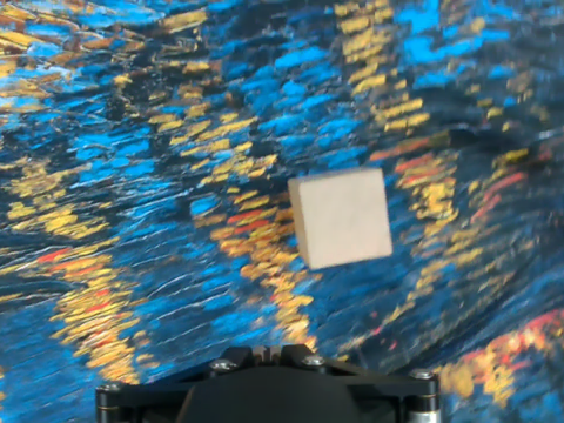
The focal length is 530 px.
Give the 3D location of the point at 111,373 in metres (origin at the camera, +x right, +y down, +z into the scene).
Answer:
(-0.134, 0.127, 0.414)

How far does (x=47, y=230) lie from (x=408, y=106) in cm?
29.3

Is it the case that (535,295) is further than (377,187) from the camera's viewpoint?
Yes

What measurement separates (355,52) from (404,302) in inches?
8.00

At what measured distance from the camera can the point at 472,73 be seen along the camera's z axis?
1.390 feet

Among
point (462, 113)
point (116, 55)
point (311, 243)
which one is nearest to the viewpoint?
point (311, 243)

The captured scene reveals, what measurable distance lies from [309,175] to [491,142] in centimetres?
14.8

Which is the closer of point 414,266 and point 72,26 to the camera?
point 72,26

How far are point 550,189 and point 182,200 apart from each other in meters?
0.295

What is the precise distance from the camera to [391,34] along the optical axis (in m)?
0.413

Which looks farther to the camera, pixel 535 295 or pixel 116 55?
pixel 535 295

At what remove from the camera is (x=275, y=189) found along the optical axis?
41.6 cm

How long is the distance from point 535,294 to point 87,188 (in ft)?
1.218

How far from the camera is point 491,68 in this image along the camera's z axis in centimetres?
42.5

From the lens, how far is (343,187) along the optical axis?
0.361 m

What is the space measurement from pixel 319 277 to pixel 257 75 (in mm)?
165

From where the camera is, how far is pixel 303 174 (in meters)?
0.417

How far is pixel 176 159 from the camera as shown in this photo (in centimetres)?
40.5

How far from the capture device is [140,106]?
1.301 ft

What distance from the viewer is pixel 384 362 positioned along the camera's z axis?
0.437 metres

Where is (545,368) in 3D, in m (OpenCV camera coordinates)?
(0.225, 0.134, 0.457)

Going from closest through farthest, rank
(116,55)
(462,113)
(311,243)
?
1. (311,243)
2. (116,55)
3. (462,113)

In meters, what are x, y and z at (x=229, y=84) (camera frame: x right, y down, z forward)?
(-0.040, -0.097, 0.403)
